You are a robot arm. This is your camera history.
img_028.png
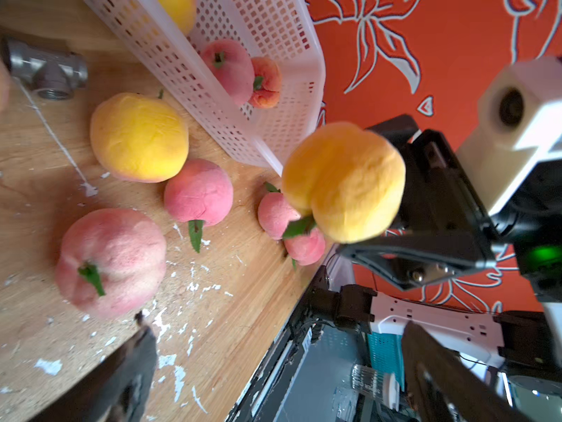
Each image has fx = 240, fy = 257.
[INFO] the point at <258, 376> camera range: 33.8 centimeters
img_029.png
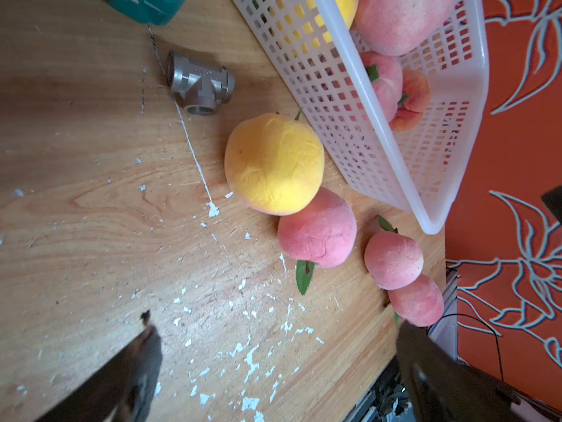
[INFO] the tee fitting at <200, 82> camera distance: 16.7 centimeters
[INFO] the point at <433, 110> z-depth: 34.8 centimeters
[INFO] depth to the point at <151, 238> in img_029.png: 17.7 centimeters
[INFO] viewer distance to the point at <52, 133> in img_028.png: 17.0 centimeters
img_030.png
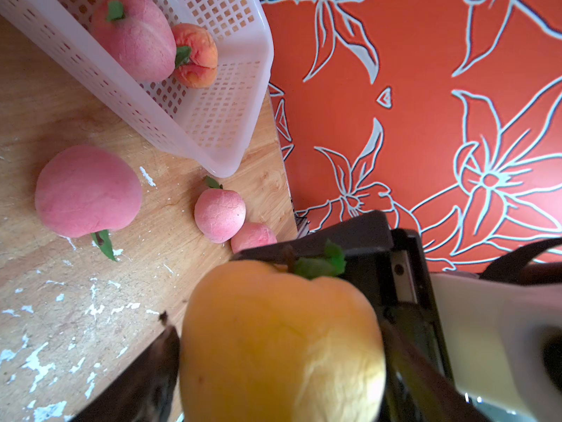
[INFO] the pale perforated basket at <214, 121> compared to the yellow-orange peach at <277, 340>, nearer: The yellow-orange peach
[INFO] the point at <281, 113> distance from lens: 66.4 centimeters
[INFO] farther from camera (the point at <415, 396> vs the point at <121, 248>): The point at <121, 248>
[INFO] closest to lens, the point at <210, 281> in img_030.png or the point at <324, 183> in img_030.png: The point at <210, 281> in img_030.png
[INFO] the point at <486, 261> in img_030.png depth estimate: 62.3 centimeters
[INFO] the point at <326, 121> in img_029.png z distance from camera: 23.4 centimeters
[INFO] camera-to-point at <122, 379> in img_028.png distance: 7.0 centimeters
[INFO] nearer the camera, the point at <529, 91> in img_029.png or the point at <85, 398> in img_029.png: The point at <85, 398> in img_029.png
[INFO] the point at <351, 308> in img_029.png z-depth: 35.7 centimeters
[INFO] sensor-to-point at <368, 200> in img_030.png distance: 67.2 centimeters
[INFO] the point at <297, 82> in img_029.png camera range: 21.9 centimeters
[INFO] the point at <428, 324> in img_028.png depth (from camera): 40.1 centimeters
